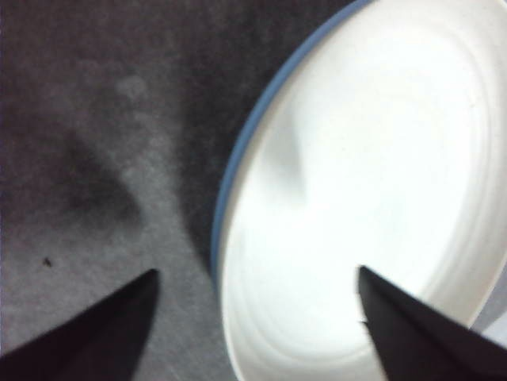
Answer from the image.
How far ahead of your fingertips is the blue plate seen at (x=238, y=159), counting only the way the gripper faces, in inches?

0.5 inches.

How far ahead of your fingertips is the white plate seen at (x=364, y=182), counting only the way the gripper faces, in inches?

2.4 inches.

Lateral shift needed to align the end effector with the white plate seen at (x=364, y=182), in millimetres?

50 millimetres to the right.

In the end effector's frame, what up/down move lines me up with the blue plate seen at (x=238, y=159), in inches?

1.5 inches up.

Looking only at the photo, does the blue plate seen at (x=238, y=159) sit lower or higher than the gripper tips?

Higher.

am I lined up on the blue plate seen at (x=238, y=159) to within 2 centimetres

No.

